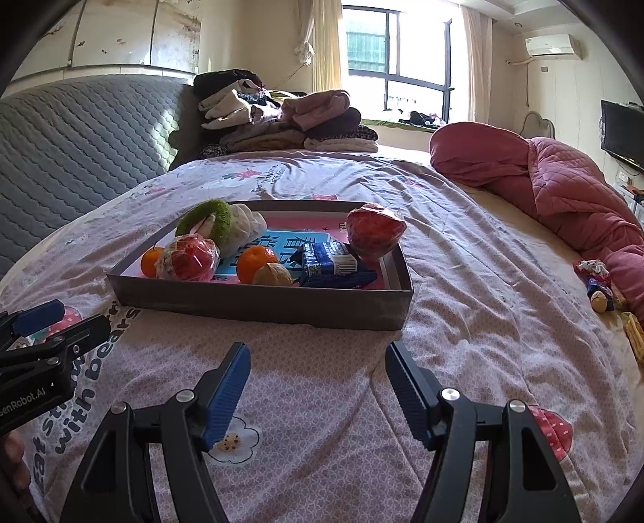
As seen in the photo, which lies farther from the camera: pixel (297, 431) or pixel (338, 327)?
Pixel (338, 327)

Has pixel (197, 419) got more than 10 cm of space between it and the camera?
No

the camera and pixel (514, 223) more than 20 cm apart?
Yes

